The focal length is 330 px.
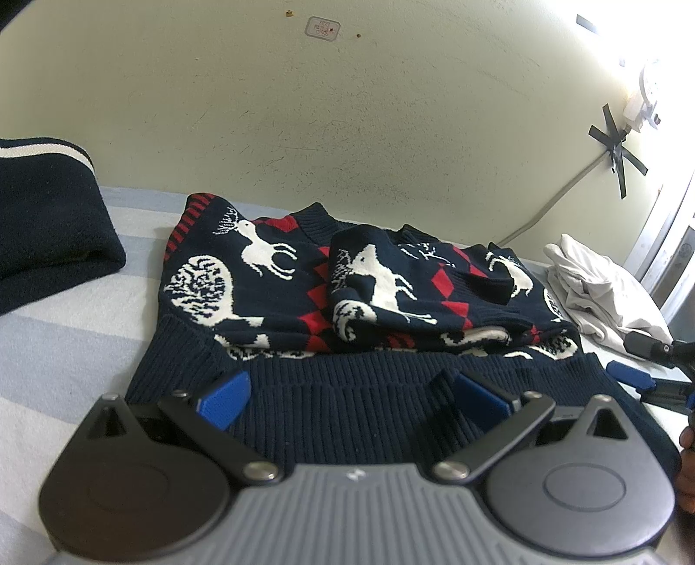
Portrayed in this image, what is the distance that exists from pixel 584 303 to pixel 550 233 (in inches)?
7.30

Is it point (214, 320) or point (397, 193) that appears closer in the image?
point (214, 320)

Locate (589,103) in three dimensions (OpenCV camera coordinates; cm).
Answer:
(35.0, -29.7, 33.5)

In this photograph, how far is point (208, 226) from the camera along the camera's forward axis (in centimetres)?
22.9

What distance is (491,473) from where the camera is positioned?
0.189 feet

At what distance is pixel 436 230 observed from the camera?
0.43 metres

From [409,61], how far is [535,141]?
210 mm

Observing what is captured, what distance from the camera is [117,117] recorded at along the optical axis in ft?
0.83

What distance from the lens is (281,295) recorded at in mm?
213

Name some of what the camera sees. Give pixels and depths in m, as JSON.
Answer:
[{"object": "cream wall", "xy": [347, 108], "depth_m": 0.318}, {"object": "crumpled white garment", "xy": [599, 291], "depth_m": 0.315}, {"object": "ribbed navy hem", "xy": [347, 383], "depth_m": 0.156}, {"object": "navy knit sweater", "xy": [303, 278], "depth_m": 0.237}]

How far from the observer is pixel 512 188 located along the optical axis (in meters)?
0.41

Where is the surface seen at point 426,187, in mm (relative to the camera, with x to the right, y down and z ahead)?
(86, -142, 392)

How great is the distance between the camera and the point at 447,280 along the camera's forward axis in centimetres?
25.2

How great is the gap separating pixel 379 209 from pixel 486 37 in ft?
0.89

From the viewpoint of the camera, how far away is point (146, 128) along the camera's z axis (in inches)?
10.83

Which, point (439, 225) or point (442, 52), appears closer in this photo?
point (442, 52)

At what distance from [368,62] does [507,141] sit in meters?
0.21
